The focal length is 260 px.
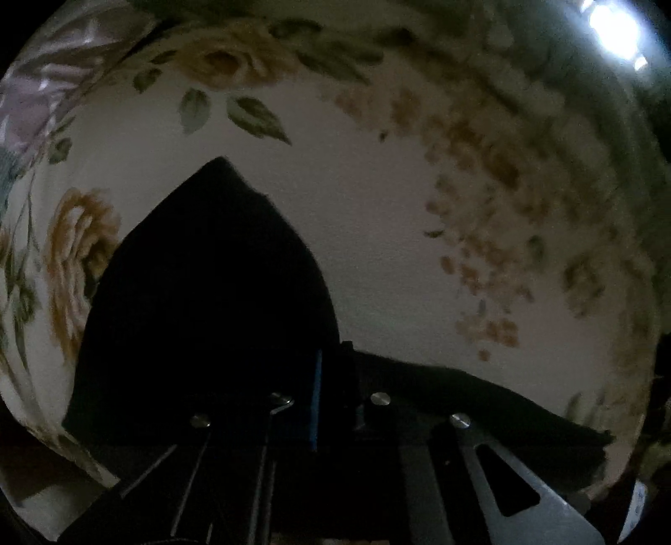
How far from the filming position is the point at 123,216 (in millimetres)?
151

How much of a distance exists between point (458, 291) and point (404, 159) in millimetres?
116

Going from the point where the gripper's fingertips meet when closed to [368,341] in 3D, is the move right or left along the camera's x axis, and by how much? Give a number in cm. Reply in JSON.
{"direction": "right", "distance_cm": 2.5}

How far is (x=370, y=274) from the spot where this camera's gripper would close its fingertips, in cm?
6.5

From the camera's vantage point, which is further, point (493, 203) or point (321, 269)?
point (493, 203)

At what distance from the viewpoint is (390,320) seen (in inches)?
6.68

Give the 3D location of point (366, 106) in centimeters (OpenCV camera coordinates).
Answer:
(3.4, -16.4, 19.9)

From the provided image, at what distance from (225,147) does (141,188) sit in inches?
3.04

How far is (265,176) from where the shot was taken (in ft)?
0.570

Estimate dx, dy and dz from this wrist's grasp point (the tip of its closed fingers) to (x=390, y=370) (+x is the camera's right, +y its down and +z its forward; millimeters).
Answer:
(41, 24, 32)

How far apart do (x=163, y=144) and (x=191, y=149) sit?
0.106ft

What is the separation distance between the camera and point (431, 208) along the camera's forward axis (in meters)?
0.189

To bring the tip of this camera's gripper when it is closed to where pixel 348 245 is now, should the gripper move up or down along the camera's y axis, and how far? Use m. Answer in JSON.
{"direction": "up", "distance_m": 0.060}

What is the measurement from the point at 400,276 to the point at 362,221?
0.155ft

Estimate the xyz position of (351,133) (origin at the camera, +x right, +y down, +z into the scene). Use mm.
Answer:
(18, -124, 190)

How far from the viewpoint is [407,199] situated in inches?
7.36

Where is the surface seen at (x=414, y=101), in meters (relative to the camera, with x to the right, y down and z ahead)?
(0.088, -0.187, 0.209)

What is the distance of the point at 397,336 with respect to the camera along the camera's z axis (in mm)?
168

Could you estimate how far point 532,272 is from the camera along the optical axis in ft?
0.641

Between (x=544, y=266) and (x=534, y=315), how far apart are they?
0.190 ft

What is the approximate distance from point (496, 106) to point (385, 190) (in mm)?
251

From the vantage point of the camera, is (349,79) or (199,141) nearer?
(199,141)

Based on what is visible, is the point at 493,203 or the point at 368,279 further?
the point at 493,203

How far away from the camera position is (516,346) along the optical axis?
17.8cm

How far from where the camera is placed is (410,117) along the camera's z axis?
0.204 meters
